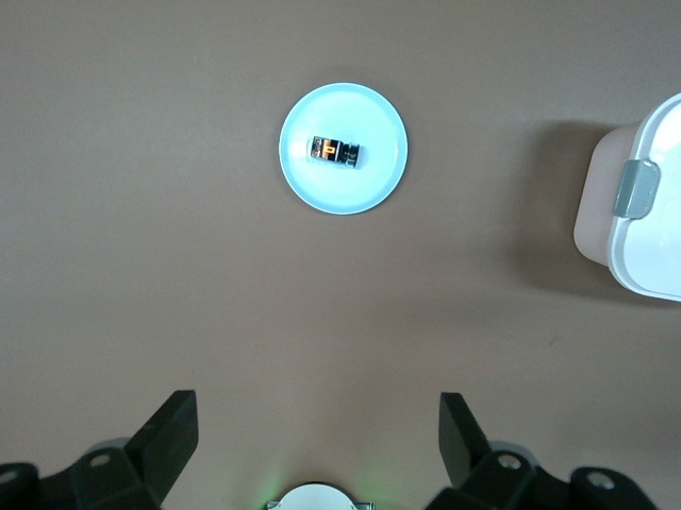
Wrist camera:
The depth at the spot at pixel column 370, row 139 is 23.7 in.
Along the camera's viewing axis, the spot at pixel column 575, row 36 is 22.7 in out.
In this image, the depth of the spot at pixel column 43, row 115 is roughly 24.0 in.
